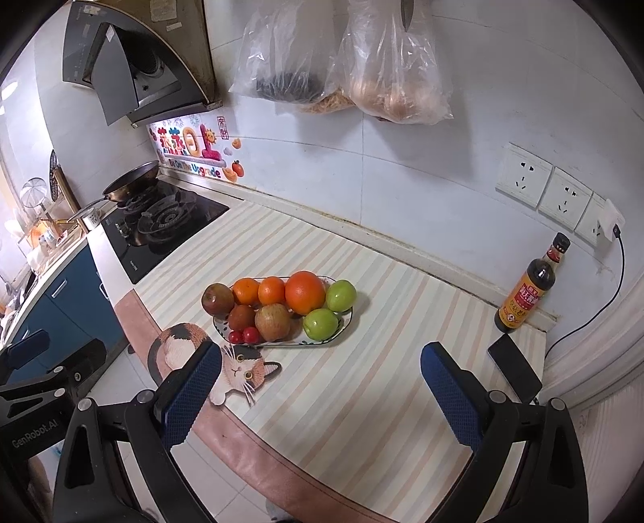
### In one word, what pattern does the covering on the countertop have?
Striped

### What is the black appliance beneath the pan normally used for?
It is used for cooking food over a flame.

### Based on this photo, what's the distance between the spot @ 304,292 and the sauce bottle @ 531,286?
42.0 centimeters.

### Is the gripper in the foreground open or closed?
It is open.

